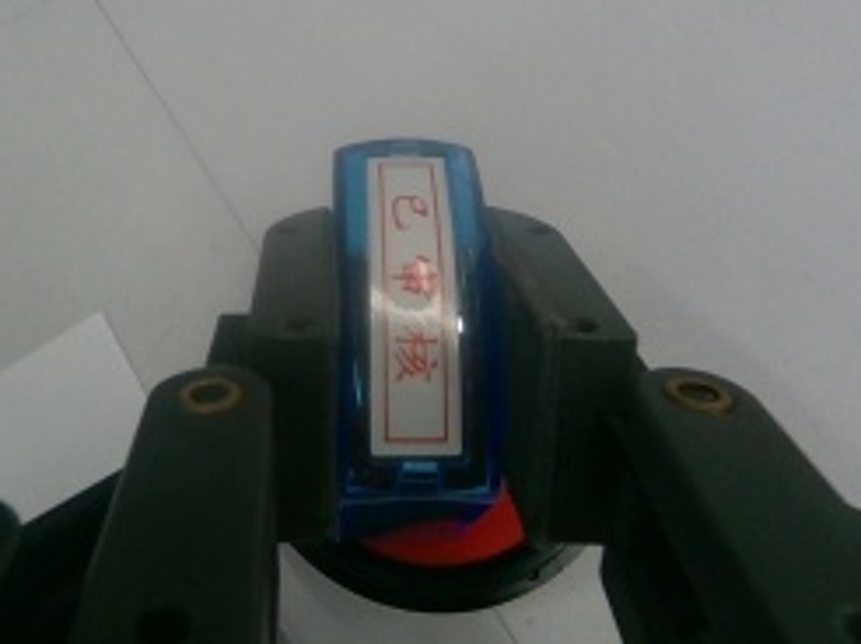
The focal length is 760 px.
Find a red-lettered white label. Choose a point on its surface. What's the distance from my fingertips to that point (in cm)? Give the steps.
Where the fingertips would meet: pixel (398, 277), depth ≈ 11.2 cm
Red-lettered white label: pixel (414, 295), depth ≈ 8.7 cm
Forward = object depth - fingertip depth = 8.7 - 11.2 = -2.5 cm
Right of the fingertips ≈ 0.0 cm
Down from the fingertips ≈ 0.1 cm
Distance = √(forward² + right² + down²) = √((-2.5)² + 0.0² + 0.1²) = 2.5 cm
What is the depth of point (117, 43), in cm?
20.0
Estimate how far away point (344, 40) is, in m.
0.194
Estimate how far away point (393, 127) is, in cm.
18.1
